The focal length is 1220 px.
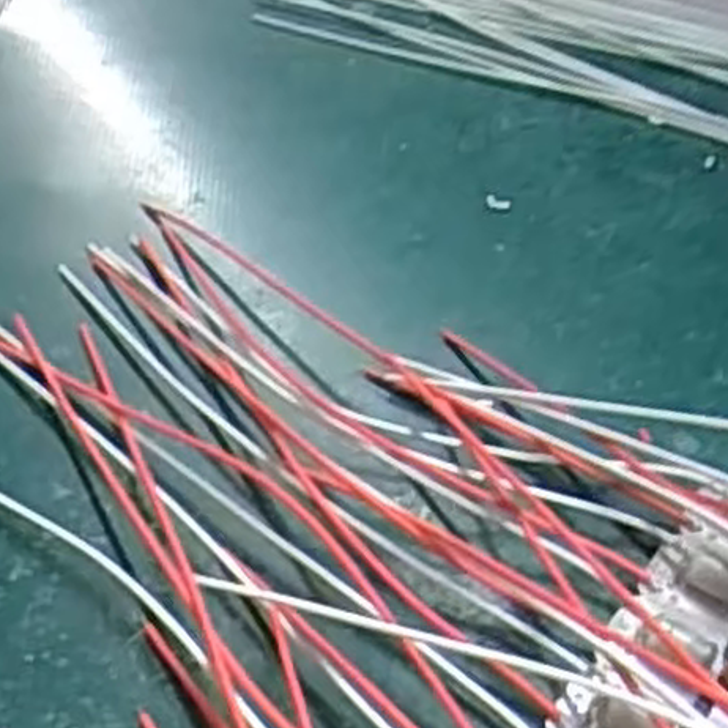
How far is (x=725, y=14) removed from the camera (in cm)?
30.8

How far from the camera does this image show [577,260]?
0.255 metres

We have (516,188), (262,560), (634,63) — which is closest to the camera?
(262,560)

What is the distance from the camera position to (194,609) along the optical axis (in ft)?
0.618

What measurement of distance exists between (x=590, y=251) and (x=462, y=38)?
91 millimetres

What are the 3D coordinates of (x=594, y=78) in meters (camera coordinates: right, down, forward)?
(0.057, -0.070, 0.302)

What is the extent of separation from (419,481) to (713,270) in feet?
0.281

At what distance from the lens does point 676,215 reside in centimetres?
26.2

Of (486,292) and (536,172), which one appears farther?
(536,172)

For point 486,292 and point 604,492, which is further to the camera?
point 486,292

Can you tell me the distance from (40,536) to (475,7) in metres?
0.192

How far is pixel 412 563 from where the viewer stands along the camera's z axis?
0.198 metres

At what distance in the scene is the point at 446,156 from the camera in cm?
28.1

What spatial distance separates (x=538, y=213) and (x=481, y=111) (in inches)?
1.53

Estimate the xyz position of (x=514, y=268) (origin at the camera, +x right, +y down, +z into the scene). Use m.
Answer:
(0.031, -0.020, 0.256)

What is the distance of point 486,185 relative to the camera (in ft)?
0.896

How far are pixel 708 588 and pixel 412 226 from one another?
4.22 inches

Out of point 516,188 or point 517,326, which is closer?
point 517,326

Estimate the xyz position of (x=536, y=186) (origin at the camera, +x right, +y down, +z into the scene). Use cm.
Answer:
(3.8, -3.9, 27.3)

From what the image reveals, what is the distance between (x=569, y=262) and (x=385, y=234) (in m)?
0.040

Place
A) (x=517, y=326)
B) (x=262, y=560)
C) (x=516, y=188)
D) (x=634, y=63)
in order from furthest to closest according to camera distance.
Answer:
1. (x=634, y=63)
2. (x=516, y=188)
3. (x=517, y=326)
4. (x=262, y=560)

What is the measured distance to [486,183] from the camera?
0.274 meters

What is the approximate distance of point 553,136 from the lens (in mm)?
284
